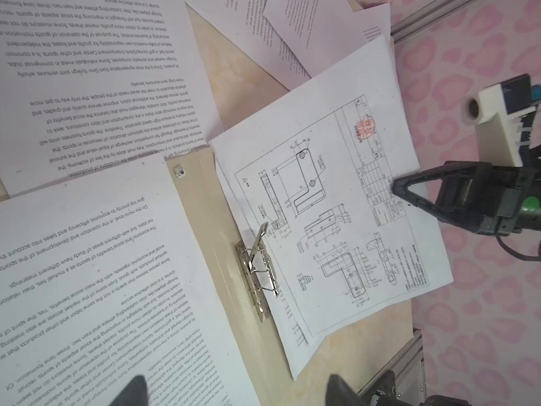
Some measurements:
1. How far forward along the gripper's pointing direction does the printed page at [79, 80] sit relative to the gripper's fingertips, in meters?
Depth-wise, along the approach, the printed page at [79, 80] lies in front of the fingers by 0.185 m.
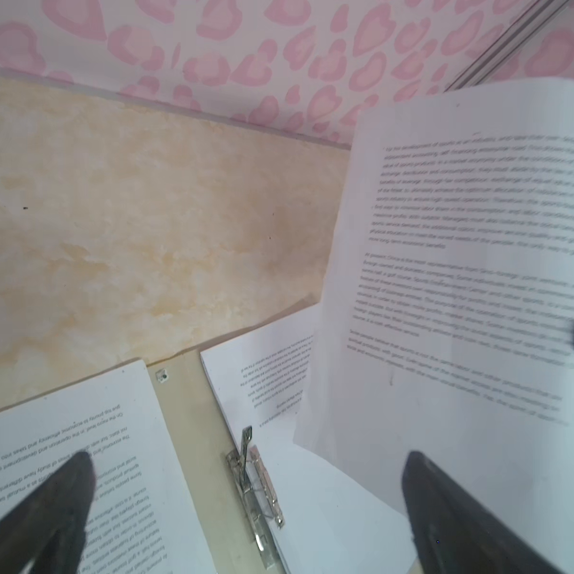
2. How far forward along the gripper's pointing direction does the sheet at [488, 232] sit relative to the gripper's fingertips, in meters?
Depth-wise, along the approach, the sheet at [488, 232] lies in front of the fingers by 0.144 m.
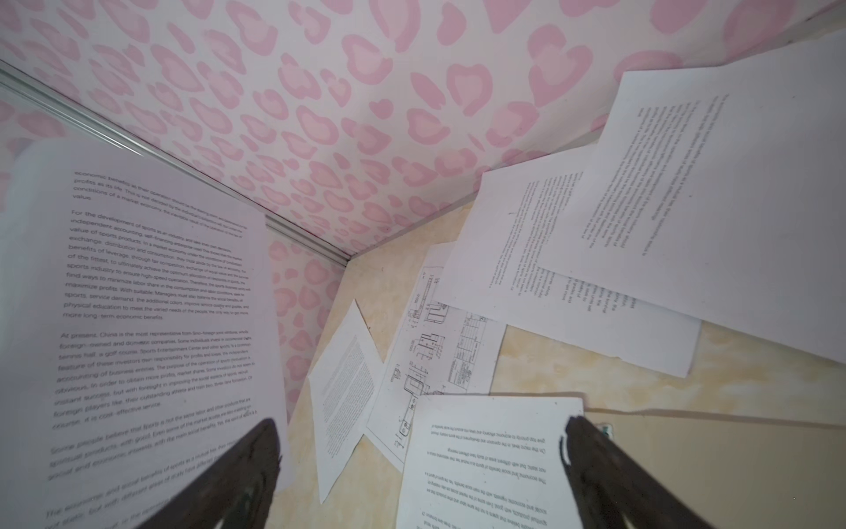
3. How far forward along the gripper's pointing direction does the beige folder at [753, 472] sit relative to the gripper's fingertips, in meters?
Depth-wise, along the approach, the beige folder at [753, 472] lies in front of the fingers by 0.030 m.
